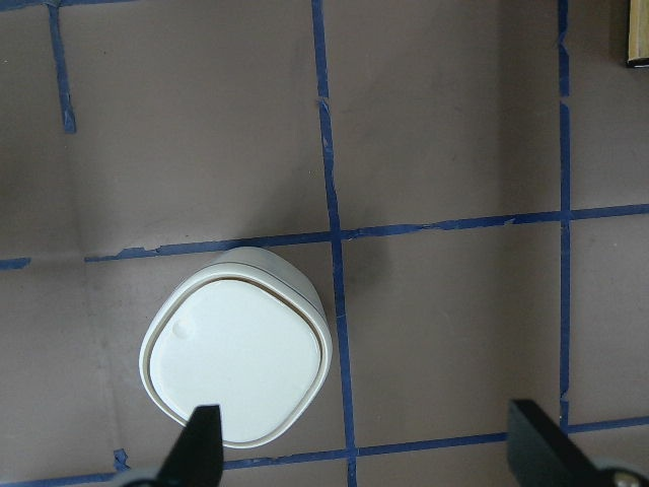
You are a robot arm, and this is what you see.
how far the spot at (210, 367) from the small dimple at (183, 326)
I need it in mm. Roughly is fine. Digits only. 37
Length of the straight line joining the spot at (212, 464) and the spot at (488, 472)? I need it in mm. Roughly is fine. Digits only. 479
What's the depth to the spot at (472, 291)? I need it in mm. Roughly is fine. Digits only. 487
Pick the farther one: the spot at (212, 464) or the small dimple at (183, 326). small dimple at (183, 326)
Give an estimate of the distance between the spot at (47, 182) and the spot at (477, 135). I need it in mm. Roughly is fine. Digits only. 418
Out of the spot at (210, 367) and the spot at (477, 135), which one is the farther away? spot at (477, 135)
